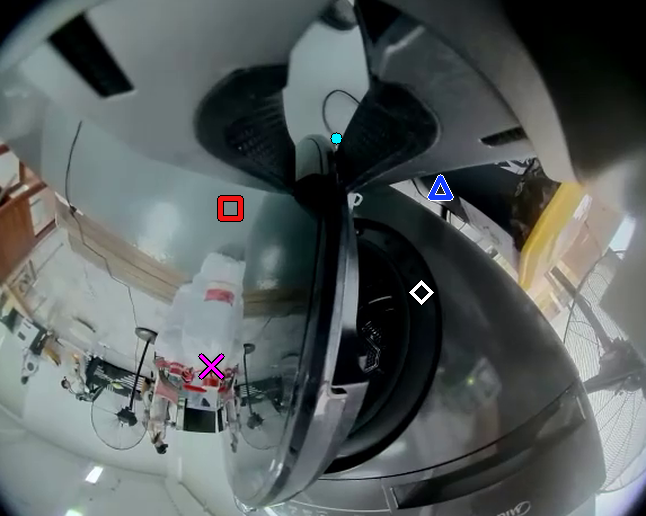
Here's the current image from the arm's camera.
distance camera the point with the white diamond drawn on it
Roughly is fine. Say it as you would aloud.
nineteen centimetres
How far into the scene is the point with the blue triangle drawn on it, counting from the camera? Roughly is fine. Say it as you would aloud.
fifty-five centimetres
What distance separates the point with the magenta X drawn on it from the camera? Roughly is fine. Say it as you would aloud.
forty-one centimetres
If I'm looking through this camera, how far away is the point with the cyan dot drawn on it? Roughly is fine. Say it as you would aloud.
fifty-three centimetres
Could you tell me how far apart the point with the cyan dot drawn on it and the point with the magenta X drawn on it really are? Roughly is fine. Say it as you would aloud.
eighty-five centimetres
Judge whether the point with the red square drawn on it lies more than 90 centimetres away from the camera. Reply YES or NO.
NO
